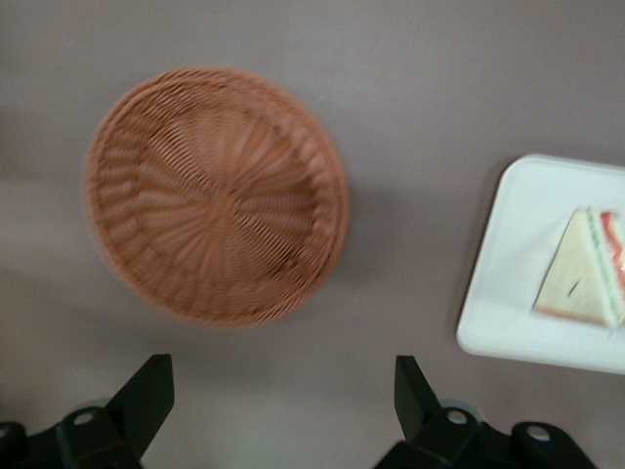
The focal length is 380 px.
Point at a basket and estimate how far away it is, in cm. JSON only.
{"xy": [216, 183], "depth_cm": 45.8}
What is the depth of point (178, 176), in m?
0.456
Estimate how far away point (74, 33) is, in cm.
41.9
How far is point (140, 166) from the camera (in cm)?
44.9
